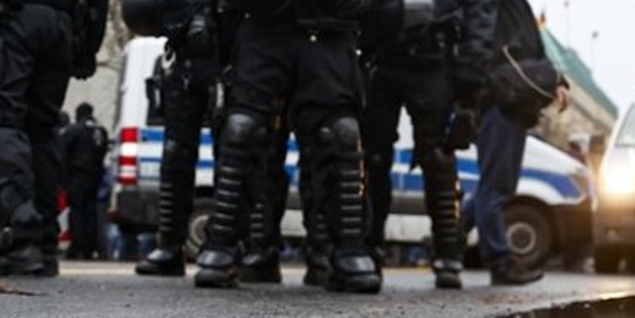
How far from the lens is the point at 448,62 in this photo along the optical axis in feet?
30.0

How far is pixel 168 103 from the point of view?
31.0 ft

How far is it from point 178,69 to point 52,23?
1566mm

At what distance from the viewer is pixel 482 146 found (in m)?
10.4

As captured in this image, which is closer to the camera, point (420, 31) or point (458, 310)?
point (458, 310)

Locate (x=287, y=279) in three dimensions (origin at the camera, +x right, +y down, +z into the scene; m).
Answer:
(-0.17, 0.70, 9.91)

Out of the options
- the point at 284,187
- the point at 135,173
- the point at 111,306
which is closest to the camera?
the point at 111,306

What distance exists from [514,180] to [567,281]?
1538 mm

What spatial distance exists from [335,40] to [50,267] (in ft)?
6.13

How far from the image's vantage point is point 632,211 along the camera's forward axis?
53.0 feet

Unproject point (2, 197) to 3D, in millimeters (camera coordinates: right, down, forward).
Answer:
(-1427, 176, 7622)

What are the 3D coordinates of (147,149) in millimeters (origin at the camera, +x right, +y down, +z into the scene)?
(-1695, -93, 16889)

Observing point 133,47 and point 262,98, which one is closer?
point 262,98

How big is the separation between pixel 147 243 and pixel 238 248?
12869 millimetres

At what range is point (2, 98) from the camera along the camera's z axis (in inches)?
299

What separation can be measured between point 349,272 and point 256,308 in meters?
1.41

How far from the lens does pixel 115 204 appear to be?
55.6 feet

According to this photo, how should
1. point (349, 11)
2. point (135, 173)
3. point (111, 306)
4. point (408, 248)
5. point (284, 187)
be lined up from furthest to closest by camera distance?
1. point (408, 248)
2. point (135, 173)
3. point (284, 187)
4. point (349, 11)
5. point (111, 306)

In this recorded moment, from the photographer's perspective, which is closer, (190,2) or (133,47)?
(190,2)

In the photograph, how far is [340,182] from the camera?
7503 millimetres

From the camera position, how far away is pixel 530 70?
10199 mm

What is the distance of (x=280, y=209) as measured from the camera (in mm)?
9251

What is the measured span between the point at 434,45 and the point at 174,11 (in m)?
1.39
